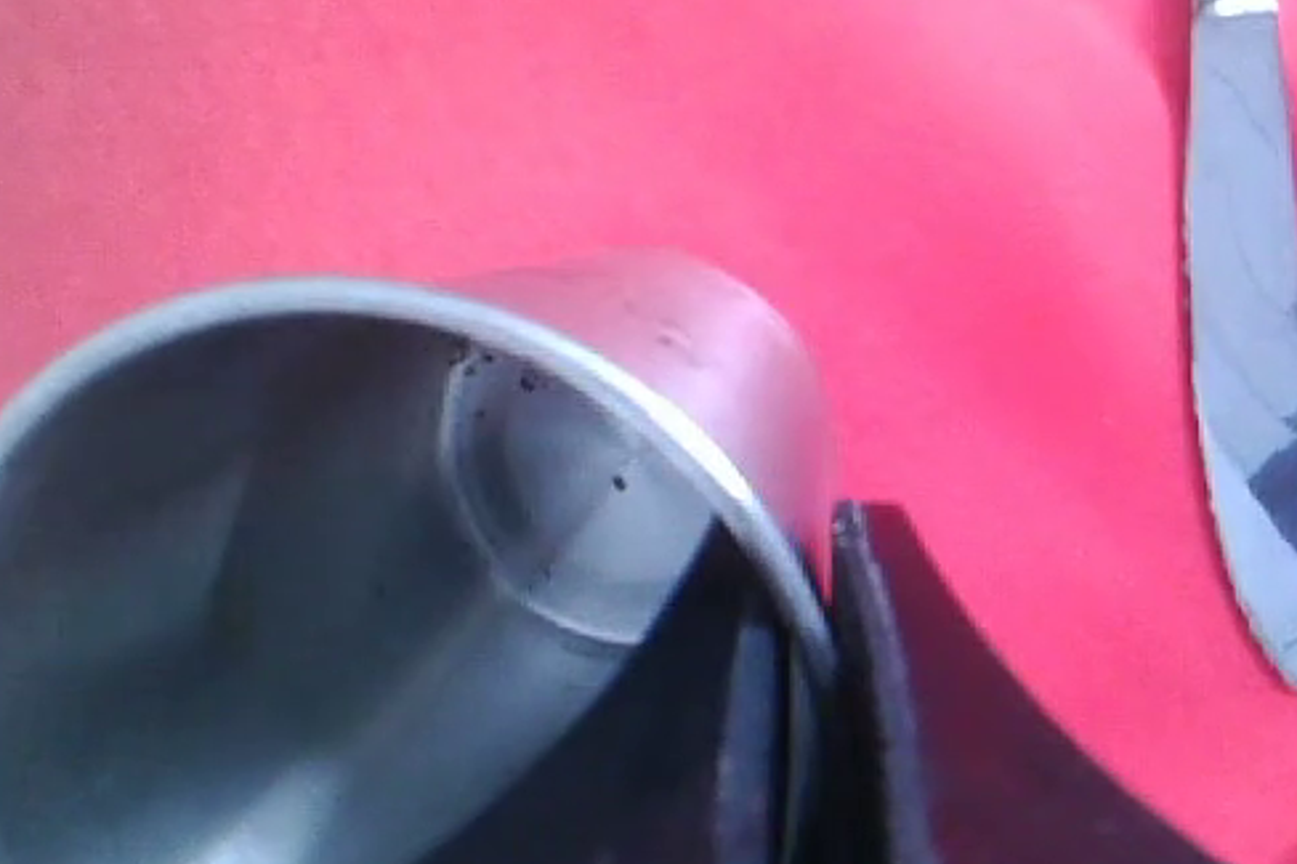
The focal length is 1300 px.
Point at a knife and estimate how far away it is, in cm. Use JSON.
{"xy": [1250, 328], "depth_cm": 18.2}
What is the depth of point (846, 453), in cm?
18.4
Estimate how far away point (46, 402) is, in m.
0.101
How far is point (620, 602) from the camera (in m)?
0.168
